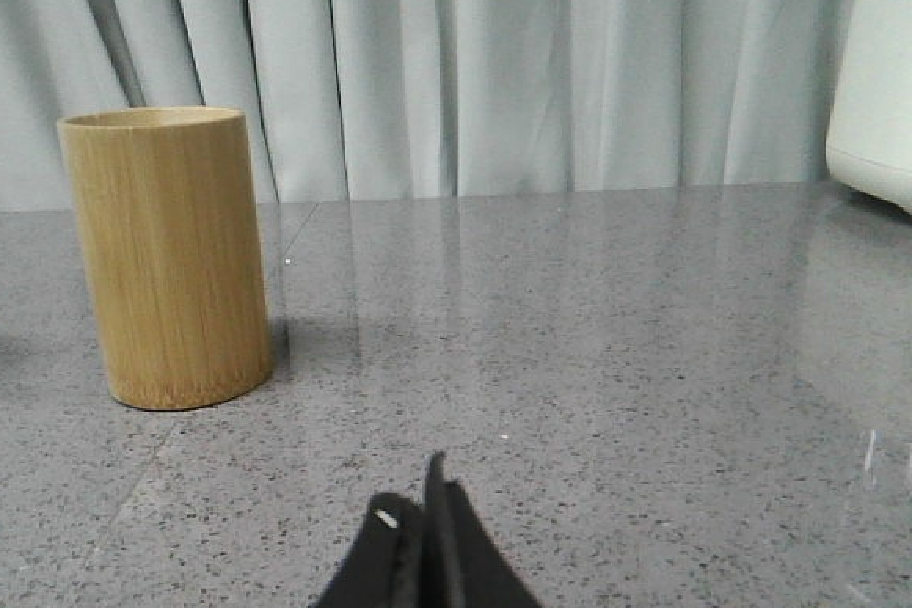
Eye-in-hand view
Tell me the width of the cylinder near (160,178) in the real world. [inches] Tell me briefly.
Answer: The real-world width of the cylinder near (160,178) is close to 3.1 in.
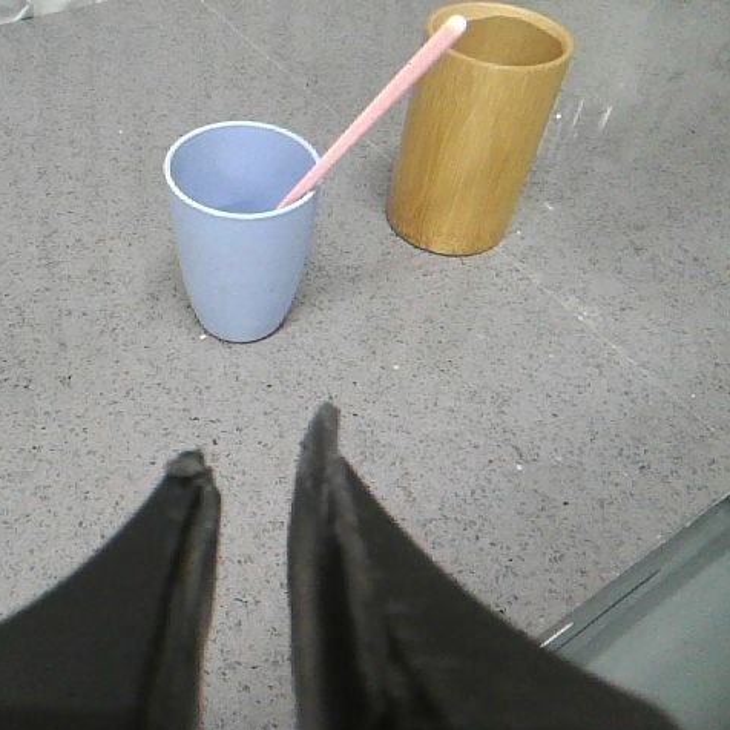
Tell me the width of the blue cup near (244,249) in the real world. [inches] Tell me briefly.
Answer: The real-world width of the blue cup near (244,249) is close to 2.7 in.
